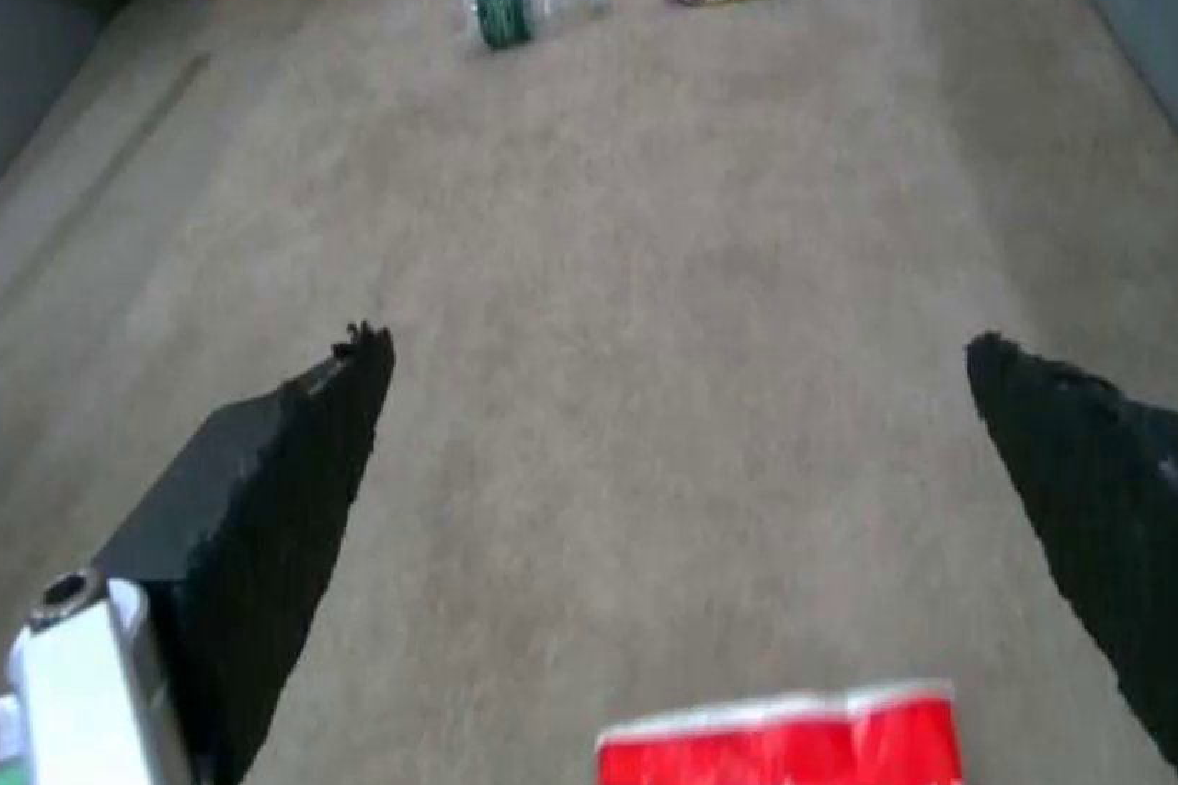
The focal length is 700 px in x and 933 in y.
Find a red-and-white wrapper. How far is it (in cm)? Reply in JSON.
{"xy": [870, 745], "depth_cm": 30.5}
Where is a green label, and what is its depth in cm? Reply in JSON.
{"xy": [503, 0], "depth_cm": 78.5}
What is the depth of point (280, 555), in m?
0.090
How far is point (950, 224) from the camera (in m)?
0.499
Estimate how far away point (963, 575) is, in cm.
35.6
